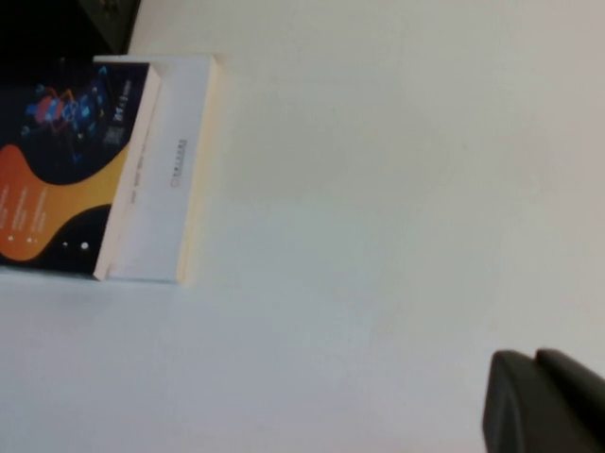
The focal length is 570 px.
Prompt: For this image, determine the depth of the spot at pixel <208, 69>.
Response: Close to 46.3 centimeters.

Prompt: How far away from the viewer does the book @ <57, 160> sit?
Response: It's 43.8 centimeters away.

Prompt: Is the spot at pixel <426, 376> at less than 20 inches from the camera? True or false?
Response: true

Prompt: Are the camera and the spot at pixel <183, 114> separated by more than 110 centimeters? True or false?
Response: false

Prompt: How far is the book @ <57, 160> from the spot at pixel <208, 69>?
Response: I'd say 13.8 centimeters.

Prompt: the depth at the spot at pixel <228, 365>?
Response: Approximately 37.6 centimeters.

